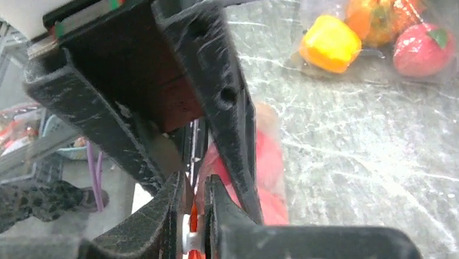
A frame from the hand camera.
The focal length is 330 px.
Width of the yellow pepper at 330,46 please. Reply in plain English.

From the image, the width of the yellow pepper at 330,46 is estimated at 80 mm.

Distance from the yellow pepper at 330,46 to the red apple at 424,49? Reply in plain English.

The distance from the red apple at 424,49 to the yellow pepper at 330,46 is 120 mm.

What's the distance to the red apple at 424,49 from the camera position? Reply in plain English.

From the lens, the red apple at 424,49 is about 432 mm away.

